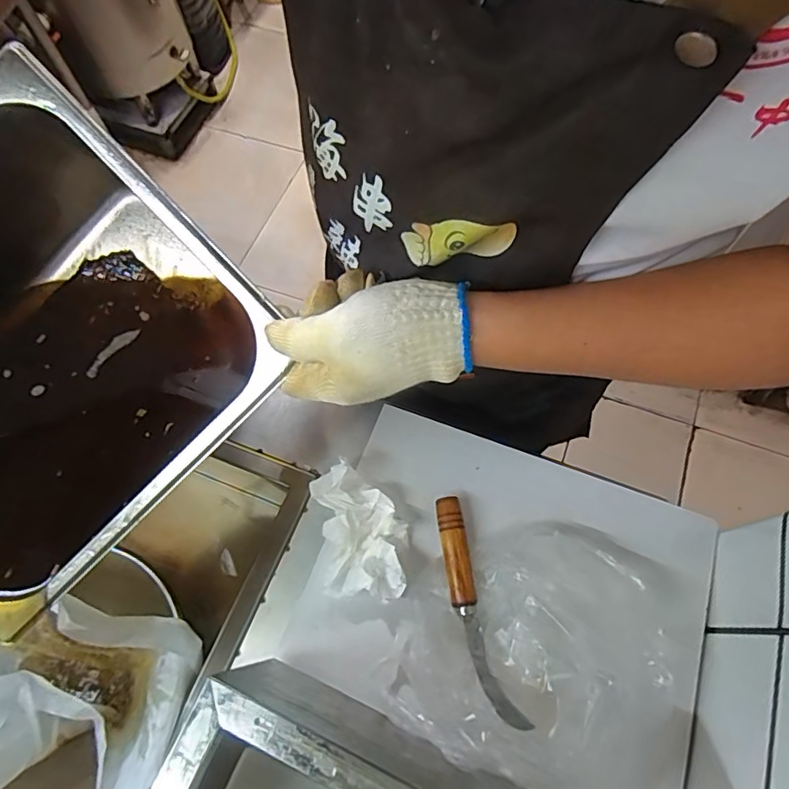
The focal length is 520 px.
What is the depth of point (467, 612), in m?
0.45
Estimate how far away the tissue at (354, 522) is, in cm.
47.8
